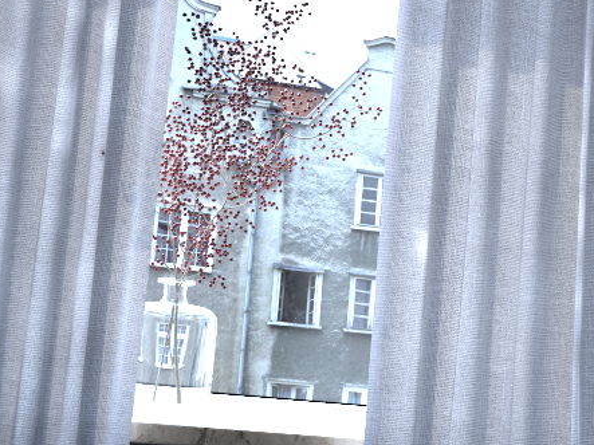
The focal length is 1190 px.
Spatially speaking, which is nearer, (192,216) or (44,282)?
(44,282)

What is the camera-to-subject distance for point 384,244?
91.0 inches

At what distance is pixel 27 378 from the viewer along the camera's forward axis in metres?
2.13

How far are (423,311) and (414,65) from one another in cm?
49

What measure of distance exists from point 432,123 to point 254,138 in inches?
19.4

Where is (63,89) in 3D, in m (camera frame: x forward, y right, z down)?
(2.22, -0.42, -0.24)

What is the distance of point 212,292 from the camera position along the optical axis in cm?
261

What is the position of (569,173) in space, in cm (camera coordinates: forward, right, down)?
(235, 54, -10)

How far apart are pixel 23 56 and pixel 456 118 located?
2.66 ft

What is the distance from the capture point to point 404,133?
7.67 ft

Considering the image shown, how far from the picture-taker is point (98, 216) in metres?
2.22

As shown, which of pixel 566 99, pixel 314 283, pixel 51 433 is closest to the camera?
pixel 51 433

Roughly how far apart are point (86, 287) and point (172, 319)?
0.21m

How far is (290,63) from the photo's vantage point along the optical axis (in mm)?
2733

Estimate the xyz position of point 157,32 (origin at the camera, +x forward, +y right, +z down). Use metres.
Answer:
(2.27, -0.25, -0.35)

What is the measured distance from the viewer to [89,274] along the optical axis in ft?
7.22

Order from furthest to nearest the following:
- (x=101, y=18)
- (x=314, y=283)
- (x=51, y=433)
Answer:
(x=314, y=283)
(x=101, y=18)
(x=51, y=433)

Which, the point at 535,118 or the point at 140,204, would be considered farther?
the point at 535,118

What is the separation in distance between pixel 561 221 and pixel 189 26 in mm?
947

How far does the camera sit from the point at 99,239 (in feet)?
7.09

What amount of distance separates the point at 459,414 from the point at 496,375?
4.2 inches

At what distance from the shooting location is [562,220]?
2.33m
